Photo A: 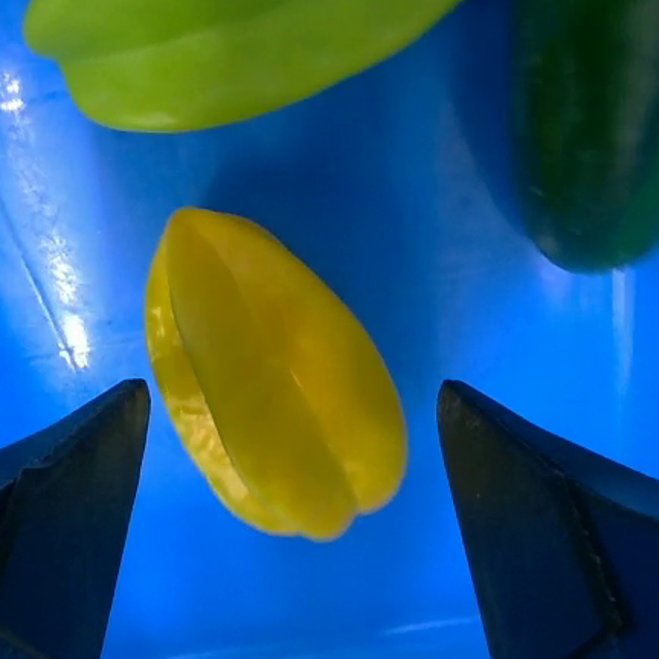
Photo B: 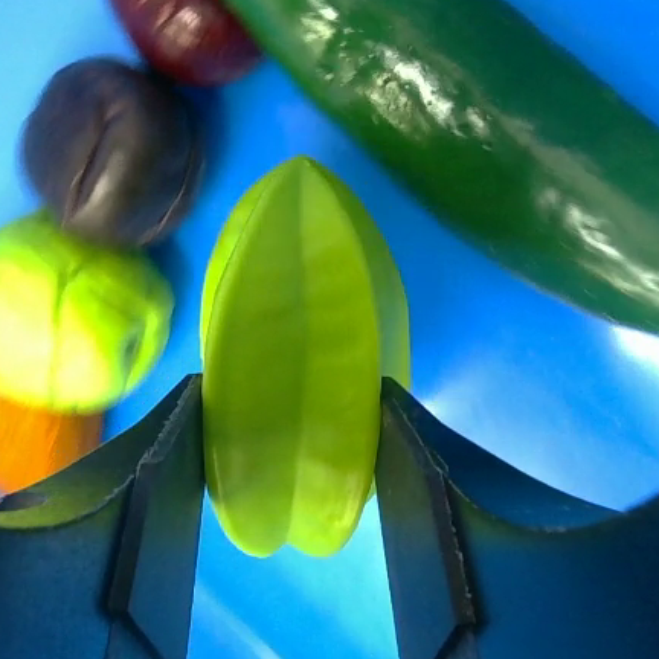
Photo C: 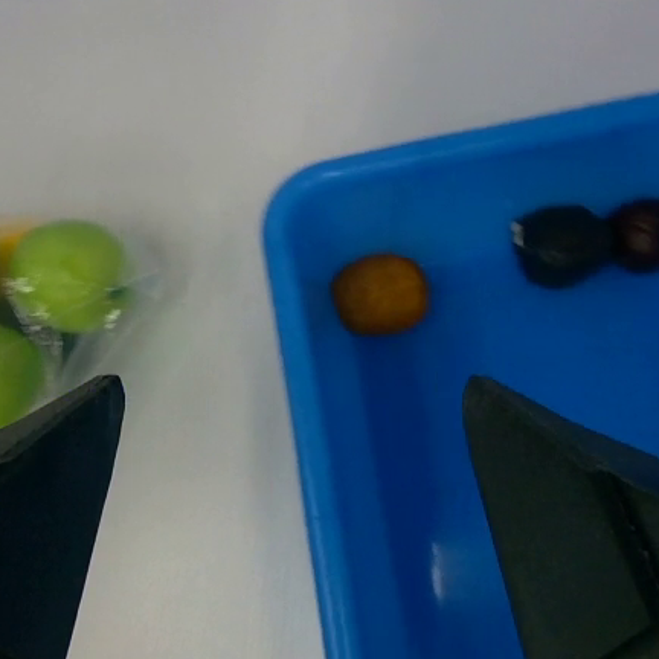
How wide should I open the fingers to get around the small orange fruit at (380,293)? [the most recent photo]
0.066 metres.

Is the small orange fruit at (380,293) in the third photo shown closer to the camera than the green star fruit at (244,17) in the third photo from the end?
No.

